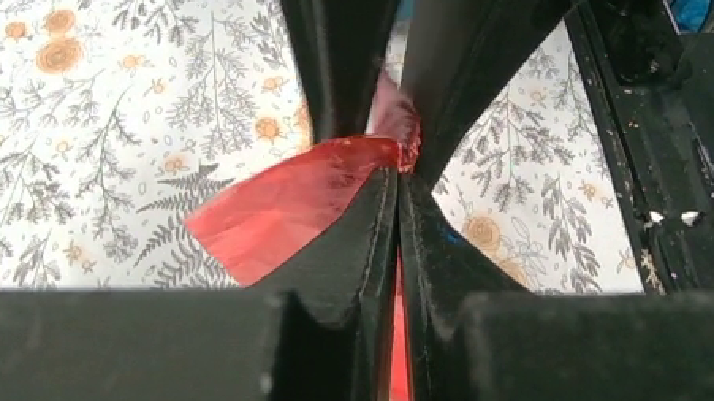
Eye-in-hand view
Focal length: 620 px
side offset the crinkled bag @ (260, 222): 4 cm left
